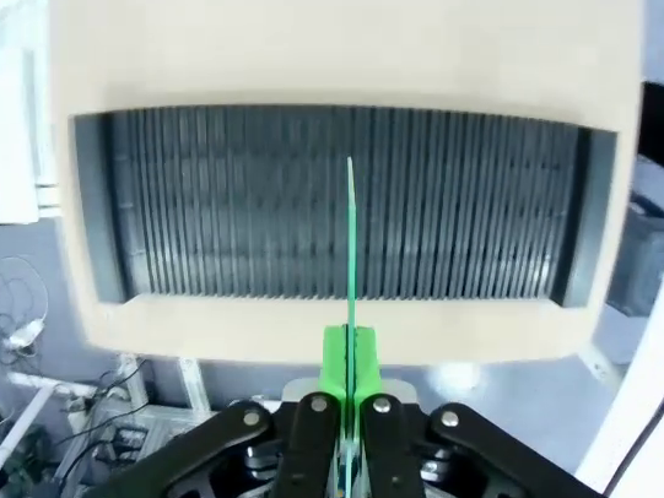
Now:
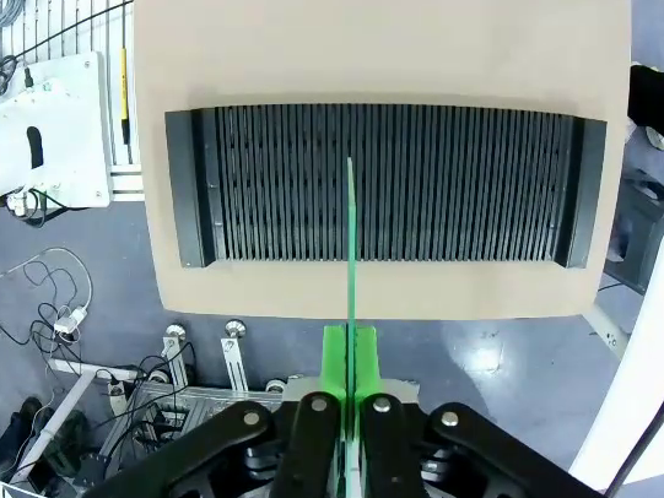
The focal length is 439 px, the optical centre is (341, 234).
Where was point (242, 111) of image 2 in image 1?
[164, 114]
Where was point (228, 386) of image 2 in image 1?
[189, 406]
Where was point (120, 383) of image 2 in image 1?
[80, 398]
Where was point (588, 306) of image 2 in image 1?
[584, 343]
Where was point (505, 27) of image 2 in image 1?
[496, 12]
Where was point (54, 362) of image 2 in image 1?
[13, 375]
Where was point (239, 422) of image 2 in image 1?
on the gripper
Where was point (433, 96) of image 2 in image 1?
[405, 95]
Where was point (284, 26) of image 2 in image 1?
[219, 7]
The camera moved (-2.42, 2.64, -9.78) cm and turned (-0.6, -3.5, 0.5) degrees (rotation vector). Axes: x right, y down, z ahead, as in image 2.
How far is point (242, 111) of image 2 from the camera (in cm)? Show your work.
Match in image 1: (164, 114)
Lens distortion: too large to triangulate
Depth ≈ 45.1 cm
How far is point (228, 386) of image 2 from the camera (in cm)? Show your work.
Match in image 1: (189, 406)
Lens distortion: too large to triangulate
Depth ≈ 169.8 cm
